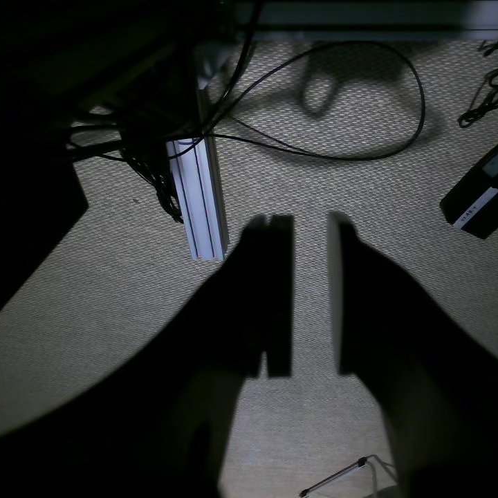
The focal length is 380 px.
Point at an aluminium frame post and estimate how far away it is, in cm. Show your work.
Pixel: (202, 200)
Edges: (179, 203), (221, 196)
Span in pixels = √((221 - 179)² + (203 - 196)²) = 43 px
Actual span ≈ 7.7 cm
Distance = focal length × actual span / span in pixels = 380 × 7.7 / 43 = 68.0 cm
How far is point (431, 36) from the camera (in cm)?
49.4
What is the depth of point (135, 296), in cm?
86.8
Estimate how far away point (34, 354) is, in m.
0.988
